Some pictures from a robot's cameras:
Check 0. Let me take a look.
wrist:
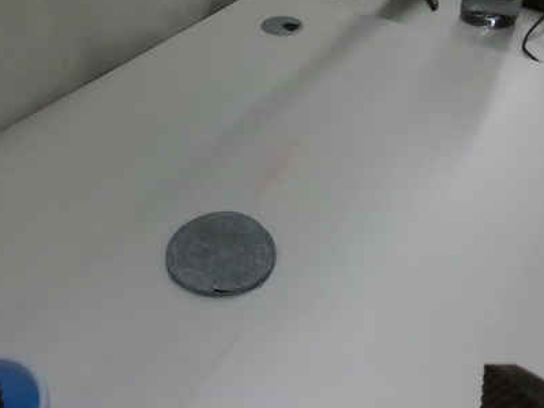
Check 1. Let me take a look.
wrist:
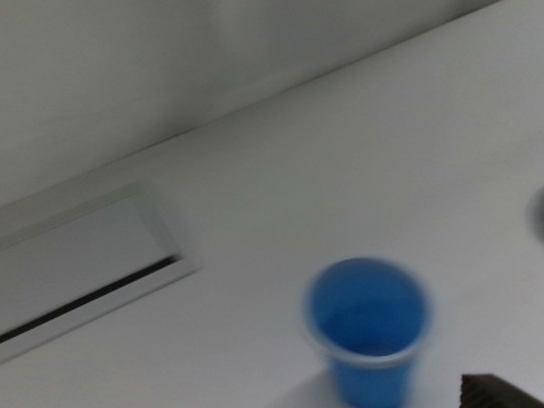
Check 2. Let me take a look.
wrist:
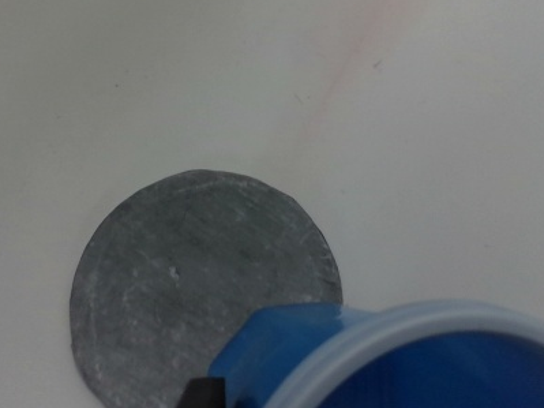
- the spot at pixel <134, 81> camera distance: 8.0 inches
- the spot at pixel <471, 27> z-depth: 8.2 inches
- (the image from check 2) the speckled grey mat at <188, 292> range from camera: 7.5 inches
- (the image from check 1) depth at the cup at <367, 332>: 14.9 inches
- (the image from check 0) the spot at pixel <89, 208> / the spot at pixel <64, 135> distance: 4.3 inches
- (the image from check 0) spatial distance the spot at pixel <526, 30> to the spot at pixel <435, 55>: 7.4 inches
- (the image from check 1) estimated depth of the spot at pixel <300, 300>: 16.6 inches
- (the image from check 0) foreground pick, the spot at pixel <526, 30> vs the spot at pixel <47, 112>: The spot at pixel <47, 112>
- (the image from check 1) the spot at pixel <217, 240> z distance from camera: 18.6 inches
